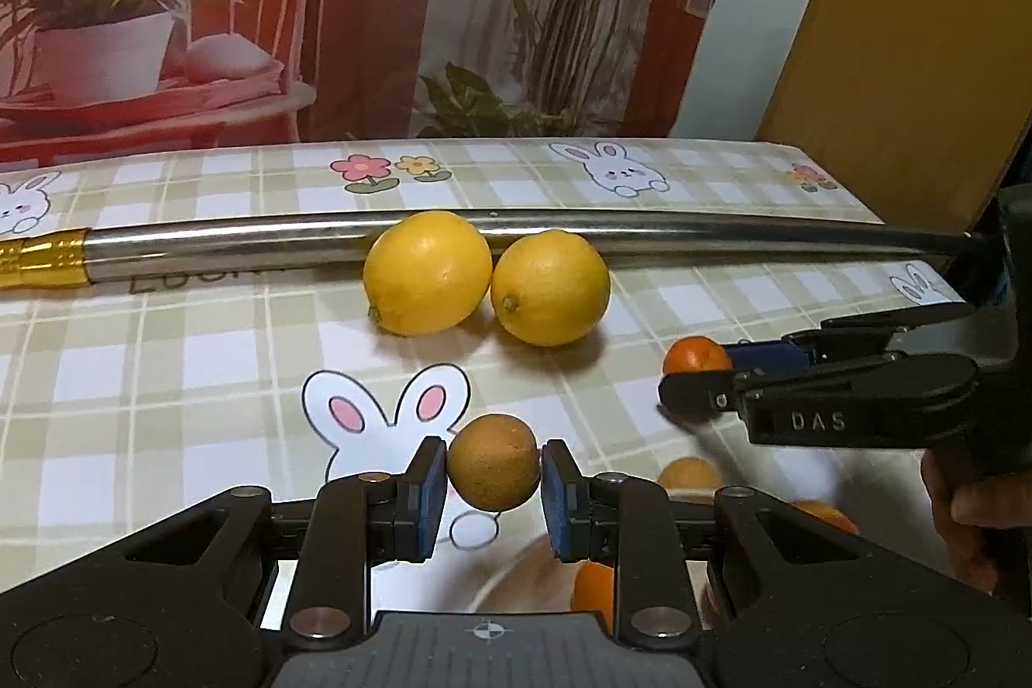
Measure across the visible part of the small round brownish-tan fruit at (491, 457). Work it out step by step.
Real size ≈ 2.5 cm
Edge pixels: (487, 414), (497, 511)
Size in pixels = √((497 - 487)² + (511 - 414)²) = 98 px
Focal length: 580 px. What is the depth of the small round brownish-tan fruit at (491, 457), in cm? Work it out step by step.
Depth = focal length × real size / size in pixels = 580 × 2.5 / 98 = 14.8 cm
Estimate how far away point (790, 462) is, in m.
0.26
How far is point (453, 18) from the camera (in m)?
0.56
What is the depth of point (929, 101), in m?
0.49
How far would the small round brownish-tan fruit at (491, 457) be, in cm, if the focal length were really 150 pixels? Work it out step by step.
Depth = focal length × real size / size in pixels = 150 × 2.5 / 98 = 3.8 cm
